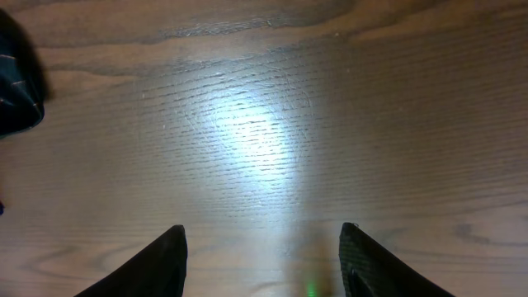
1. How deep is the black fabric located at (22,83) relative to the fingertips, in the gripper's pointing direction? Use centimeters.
10.6 centimeters along the approach axis.
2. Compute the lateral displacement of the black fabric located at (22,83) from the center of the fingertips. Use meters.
Just about 0.161 meters left.
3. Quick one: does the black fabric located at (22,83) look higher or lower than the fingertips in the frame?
The black fabric located at (22,83) is higher in the frame.
